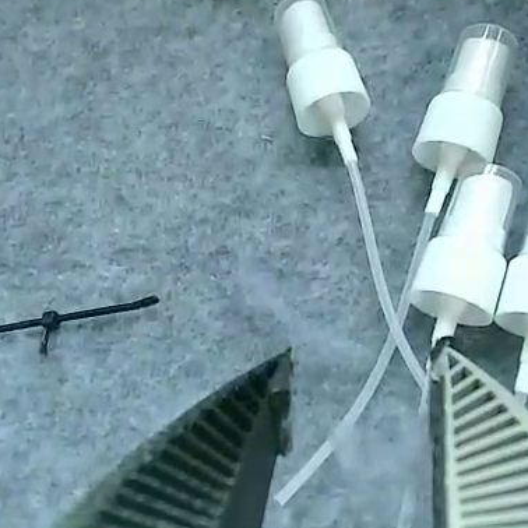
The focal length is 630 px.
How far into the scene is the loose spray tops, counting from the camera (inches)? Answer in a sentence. The camera is 6.5 in from the loose spray tops.
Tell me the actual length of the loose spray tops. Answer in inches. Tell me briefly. 1.8 in.
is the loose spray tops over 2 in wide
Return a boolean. False
